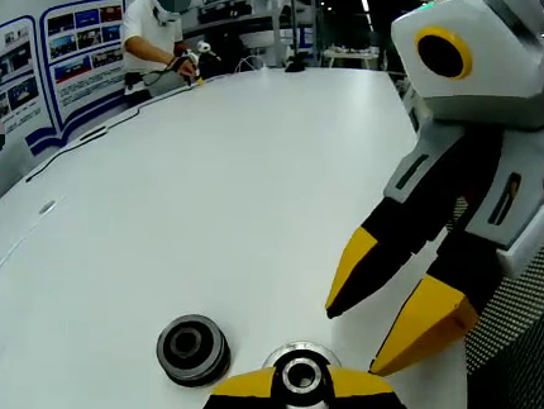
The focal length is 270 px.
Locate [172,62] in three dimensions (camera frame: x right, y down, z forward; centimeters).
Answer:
(-49.5, -71.0, 112.8)

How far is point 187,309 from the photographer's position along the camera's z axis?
175 mm

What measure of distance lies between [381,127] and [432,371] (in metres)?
0.427

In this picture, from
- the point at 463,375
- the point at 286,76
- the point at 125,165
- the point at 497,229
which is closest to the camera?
the point at 497,229

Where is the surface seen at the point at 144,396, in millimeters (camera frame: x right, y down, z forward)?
(-83, 113, 120)

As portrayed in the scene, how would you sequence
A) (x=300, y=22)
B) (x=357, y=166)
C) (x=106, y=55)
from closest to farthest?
(x=357, y=166), (x=106, y=55), (x=300, y=22)

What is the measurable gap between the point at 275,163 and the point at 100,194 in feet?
0.907

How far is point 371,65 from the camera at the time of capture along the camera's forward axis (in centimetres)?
471.8

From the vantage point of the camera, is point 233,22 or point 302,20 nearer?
point 233,22

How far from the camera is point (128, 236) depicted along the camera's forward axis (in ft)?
0.850

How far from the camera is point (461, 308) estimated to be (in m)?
0.070

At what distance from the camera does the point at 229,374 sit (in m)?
0.132

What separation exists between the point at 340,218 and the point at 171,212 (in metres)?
0.180

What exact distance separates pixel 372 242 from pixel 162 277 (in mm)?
166

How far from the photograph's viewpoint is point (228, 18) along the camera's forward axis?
203.5 cm

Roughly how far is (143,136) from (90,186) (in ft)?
0.779

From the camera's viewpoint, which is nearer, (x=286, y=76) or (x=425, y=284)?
(x=425, y=284)

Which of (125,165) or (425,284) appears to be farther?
(125,165)

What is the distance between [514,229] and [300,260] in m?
0.155

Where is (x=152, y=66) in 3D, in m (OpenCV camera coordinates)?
(-0.699, -0.820, 1.303)

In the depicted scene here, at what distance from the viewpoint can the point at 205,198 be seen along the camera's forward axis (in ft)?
0.977

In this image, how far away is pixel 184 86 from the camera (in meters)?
1.397

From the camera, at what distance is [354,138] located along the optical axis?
0.406 metres
